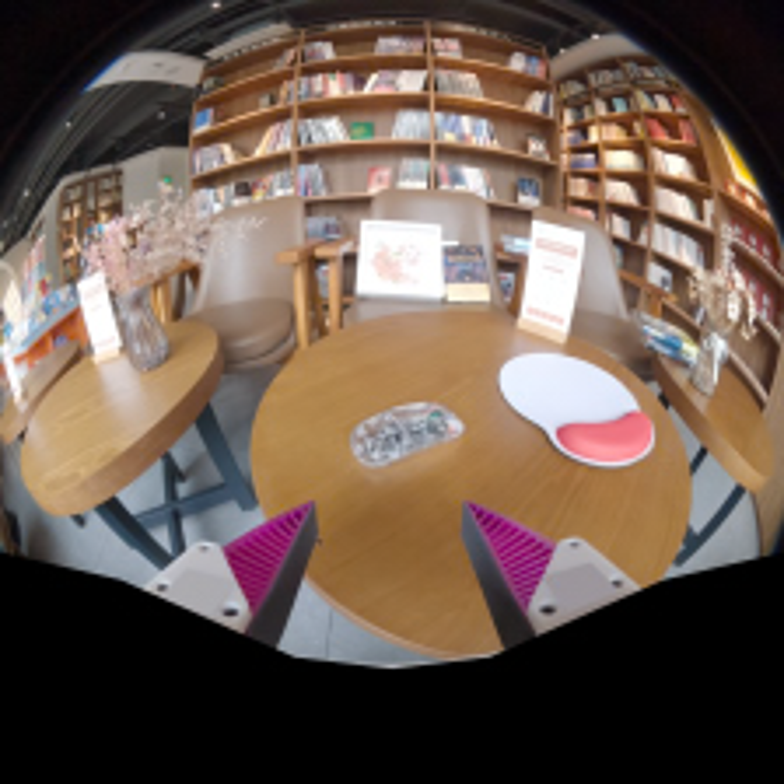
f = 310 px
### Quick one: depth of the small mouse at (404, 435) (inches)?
11.5 in.

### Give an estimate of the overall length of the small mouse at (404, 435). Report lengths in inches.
4.3 in.

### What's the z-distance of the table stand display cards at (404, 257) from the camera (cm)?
100.1 cm.

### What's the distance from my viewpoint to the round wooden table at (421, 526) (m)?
0.229 m.

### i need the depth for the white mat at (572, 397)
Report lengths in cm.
37.7 cm.

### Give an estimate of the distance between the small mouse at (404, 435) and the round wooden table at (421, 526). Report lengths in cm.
9.3 cm.

